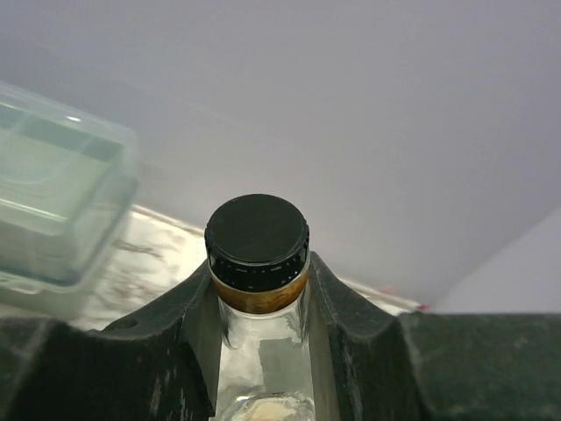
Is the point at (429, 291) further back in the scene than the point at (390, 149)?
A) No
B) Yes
B
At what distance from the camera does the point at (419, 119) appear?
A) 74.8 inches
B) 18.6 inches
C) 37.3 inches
B
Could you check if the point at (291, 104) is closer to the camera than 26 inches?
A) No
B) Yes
B
